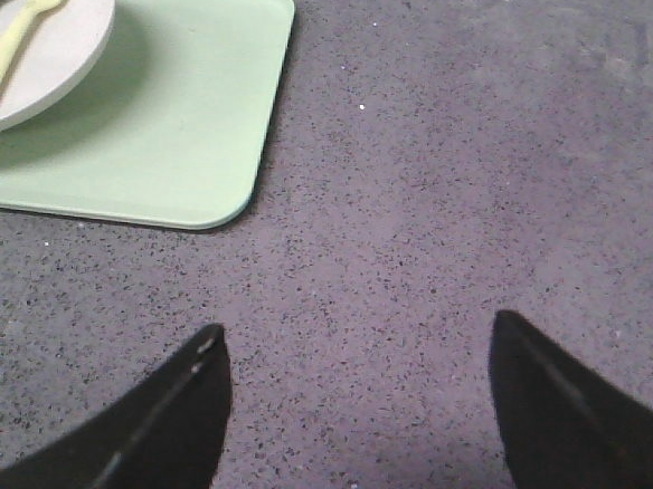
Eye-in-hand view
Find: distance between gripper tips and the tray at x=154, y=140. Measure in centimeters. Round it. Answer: 32 cm
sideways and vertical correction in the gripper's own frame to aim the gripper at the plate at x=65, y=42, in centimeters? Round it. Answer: Left: 23 cm; up: 4 cm
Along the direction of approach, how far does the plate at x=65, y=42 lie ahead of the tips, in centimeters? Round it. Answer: 35 cm
